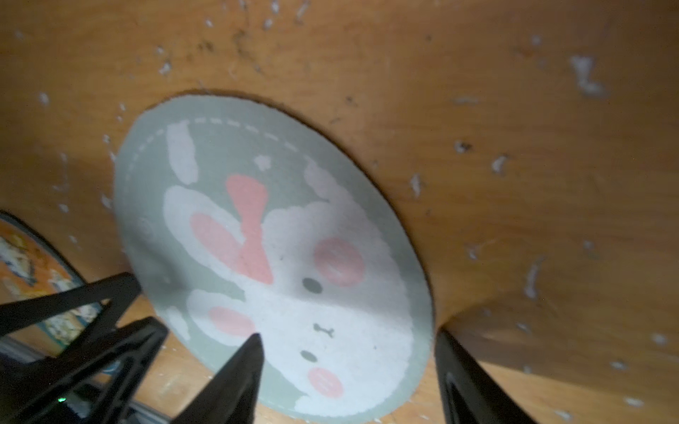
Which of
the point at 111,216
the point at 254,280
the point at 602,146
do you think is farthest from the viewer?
the point at 111,216

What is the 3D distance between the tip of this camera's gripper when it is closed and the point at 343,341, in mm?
18

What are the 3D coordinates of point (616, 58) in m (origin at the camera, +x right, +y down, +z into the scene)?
(0.059, -0.031, 0.051)

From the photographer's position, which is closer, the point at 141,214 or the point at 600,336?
the point at 600,336

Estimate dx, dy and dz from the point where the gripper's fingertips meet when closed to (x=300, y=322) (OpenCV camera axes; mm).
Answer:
(-20, 1, 22)

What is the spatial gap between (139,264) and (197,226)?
0.067m

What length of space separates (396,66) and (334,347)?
0.369 feet

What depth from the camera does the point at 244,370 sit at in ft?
0.267

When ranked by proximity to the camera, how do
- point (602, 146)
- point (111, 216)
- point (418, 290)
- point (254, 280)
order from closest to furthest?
point (602, 146) < point (418, 290) < point (254, 280) < point (111, 216)

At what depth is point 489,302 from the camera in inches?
3.18

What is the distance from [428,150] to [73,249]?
240mm

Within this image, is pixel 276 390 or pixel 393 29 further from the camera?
pixel 276 390

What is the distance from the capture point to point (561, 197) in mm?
63

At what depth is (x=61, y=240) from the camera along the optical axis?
168mm

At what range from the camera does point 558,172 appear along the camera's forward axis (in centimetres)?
6.1

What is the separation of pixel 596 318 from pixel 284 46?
0.399ft

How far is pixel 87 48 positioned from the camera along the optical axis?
0.097 metres

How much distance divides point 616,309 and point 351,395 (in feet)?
0.373

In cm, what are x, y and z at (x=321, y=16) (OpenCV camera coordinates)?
(-0.5, -5.0, 6.6)

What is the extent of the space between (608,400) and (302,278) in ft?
0.376

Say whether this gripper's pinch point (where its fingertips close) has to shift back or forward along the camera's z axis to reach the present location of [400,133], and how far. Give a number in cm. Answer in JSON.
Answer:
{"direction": "back", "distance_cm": 2.5}

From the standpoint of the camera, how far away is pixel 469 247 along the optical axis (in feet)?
0.250

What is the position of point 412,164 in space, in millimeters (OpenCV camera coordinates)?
(22, -13, 72)

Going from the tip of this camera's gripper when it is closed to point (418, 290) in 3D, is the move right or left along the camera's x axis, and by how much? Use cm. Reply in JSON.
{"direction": "right", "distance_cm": 2.9}

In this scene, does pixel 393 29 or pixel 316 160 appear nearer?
pixel 393 29

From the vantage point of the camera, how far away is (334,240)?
92 mm

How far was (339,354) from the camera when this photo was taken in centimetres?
11.6
